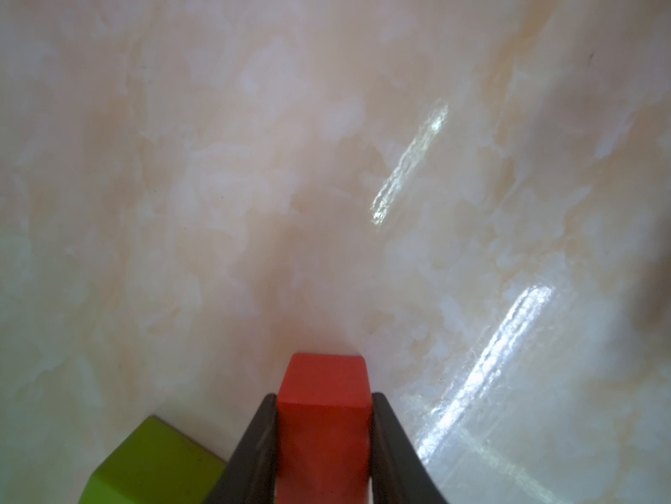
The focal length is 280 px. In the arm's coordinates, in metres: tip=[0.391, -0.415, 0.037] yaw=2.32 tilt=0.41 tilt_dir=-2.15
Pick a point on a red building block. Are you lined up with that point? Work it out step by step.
Red building block: pixel (323, 418)
Where the gripper would land: (324, 406)
Error right in the image ≈ 0.002 m
Error up in the image ≈ 0.005 m (measured in the arm's xy plane; from this camera angle, the point appears below the landing spot)
Image right, in the arm's axes = (cos(yaw), sin(yaw)) = (cos(2.32), sin(2.32)) = (-0.681, 0.732)
Image up, in the arm's axes = (-sin(yaw), cos(yaw)) = (-0.732, -0.681)
Move = error right × image right + error up × image up = 0.002 × (-0.681, 0.732) + 0.005 × (-0.732, -0.681) = (-0.005, -0.002) m
Goal = tip + move = (0.391, -0.415) + (-0.005, -0.002) = (0.386, -0.417) m
Length of the move = √((-0.005)² + (-0.002)²) = 0.005 m
Lined up (within 0.02 m)? 0.005 < 0.02, so yes
